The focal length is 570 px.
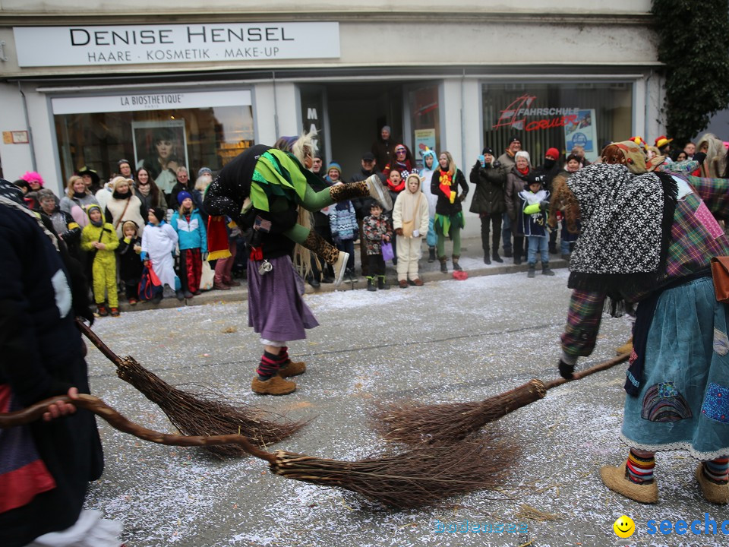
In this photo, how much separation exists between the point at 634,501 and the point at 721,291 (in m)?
1.18

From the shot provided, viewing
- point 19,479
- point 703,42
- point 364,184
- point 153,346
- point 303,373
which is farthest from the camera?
point 703,42

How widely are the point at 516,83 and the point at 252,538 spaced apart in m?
11.5

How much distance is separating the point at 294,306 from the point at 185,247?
4.34 m

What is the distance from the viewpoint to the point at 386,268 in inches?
398

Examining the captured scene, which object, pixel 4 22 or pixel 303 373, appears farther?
pixel 4 22

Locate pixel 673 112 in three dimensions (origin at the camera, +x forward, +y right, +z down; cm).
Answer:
(1291, 706, -368)

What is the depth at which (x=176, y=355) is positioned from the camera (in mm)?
5952

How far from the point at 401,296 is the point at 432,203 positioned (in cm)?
236

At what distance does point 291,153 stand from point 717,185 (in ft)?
9.40

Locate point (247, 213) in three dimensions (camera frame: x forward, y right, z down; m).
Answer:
(4.42, -0.90, -0.46)

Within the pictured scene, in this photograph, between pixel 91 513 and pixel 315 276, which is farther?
pixel 315 276

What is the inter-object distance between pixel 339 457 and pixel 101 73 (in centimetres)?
969

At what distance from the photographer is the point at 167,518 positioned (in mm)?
3025

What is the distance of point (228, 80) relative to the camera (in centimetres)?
1097

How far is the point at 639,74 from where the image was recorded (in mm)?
12807

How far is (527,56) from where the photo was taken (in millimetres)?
12076

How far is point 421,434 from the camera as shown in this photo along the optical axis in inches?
138

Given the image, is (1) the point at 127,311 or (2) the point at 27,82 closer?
(1) the point at 127,311

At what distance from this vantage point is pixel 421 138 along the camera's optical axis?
12525 millimetres

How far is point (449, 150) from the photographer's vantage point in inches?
473

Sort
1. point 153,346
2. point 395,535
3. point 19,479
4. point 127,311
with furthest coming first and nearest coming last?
1. point 127,311
2. point 153,346
3. point 395,535
4. point 19,479

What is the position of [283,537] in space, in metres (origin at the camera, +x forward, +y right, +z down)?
(2.81, -0.39, 1.29)
